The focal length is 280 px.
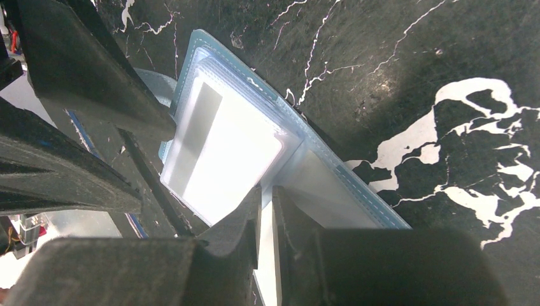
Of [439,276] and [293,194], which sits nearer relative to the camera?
[439,276]

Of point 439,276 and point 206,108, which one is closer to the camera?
point 439,276

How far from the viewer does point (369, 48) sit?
10.3cm

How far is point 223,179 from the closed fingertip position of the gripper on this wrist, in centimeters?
2.6

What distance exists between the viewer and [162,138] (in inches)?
6.46

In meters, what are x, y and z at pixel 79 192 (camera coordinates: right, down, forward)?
(-0.080, 0.016, 0.115)

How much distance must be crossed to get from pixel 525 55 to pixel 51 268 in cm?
11.8

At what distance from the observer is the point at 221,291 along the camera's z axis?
2.11 inches

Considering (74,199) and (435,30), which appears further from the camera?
(74,199)

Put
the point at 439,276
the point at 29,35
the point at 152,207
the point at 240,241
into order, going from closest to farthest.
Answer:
1. the point at 439,276
2. the point at 240,241
3. the point at 29,35
4. the point at 152,207

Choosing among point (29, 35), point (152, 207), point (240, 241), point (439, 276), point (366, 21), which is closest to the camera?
point (439, 276)

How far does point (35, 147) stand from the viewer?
92mm

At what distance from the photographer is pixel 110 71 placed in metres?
0.135

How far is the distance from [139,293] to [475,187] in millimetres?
111

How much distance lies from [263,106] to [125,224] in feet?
0.867

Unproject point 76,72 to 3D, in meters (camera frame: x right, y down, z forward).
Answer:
(-0.097, -0.042, 0.136)

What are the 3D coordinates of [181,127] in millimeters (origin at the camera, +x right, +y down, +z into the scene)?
(-49, -16, 153)

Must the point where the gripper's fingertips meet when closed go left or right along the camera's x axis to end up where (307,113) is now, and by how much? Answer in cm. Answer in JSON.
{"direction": "right", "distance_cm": 1.9}

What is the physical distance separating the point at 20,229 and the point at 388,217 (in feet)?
3.043

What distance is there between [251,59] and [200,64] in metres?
0.025

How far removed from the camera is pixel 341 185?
128 mm

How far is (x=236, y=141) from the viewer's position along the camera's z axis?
0.456ft

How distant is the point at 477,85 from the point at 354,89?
4.0cm

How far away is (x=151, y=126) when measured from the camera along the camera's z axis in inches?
6.22

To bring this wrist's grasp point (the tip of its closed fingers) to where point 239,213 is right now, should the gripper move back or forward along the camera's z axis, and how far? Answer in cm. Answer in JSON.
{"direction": "back", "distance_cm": 4.6}

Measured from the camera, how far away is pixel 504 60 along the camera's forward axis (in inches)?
3.23

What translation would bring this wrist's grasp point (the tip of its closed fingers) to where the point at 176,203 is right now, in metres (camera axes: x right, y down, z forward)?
(-0.079, 0.021, 0.086)
